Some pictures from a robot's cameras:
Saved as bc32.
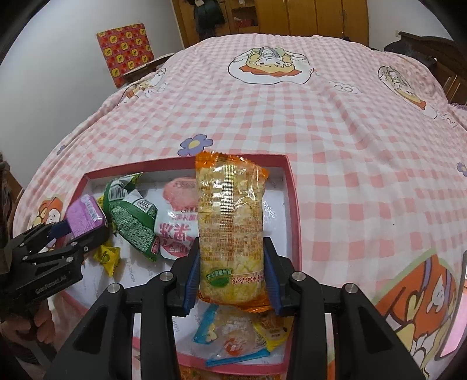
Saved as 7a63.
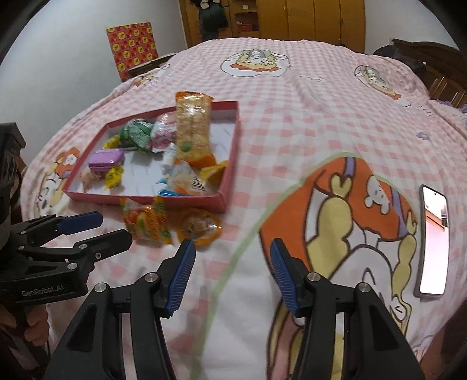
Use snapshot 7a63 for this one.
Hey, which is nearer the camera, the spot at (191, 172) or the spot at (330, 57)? The spot at (191, 172), it seems.
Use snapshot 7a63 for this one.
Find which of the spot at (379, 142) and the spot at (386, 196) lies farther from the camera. The spot at (379, 142) sits farther back.
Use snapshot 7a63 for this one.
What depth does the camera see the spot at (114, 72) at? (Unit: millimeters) The spot at (114, 72) sits about 1336 mm away.
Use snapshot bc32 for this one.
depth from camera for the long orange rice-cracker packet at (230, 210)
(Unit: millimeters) Depth: 99 mm.
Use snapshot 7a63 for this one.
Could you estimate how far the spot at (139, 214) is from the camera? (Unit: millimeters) The spot at (139, 214) sits about 161 mm away.
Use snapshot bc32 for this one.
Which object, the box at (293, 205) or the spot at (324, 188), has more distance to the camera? It's the spot at (324, 188).
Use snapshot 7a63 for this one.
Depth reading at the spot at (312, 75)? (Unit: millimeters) 468 mm.
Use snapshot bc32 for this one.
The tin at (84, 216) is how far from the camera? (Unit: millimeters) The camera is 149 mm from the tin at (84, 216).
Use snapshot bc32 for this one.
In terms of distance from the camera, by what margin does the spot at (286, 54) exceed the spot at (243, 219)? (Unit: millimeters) The spot at (286, 54) is 383 mm farther back.
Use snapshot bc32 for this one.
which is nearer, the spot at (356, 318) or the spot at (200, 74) The spot at (356, 318) is in front.
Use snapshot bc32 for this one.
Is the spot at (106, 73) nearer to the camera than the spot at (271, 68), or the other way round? The spot at (271, 68) is closer.
